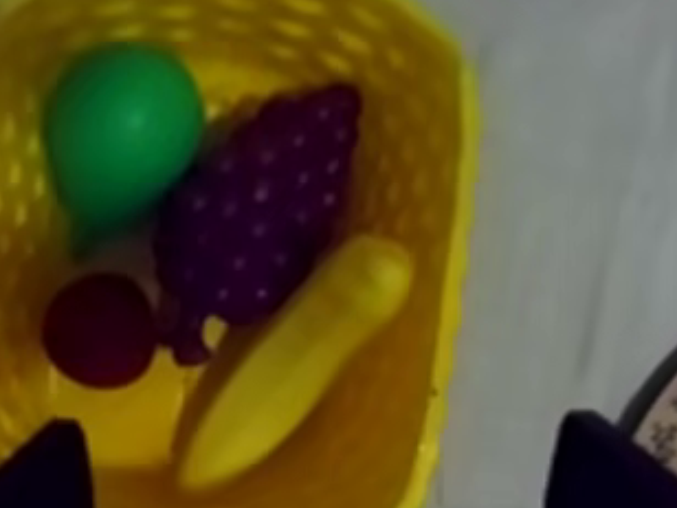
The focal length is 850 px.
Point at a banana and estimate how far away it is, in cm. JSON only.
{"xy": [291, 363], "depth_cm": 32.9}
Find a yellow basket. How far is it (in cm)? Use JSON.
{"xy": [442, 181], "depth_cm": 30.7}
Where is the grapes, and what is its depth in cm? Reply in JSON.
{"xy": [258, 201], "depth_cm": 33.9}
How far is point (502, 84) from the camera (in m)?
0.421
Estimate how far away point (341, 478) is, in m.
0.307
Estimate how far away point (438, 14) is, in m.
0.424
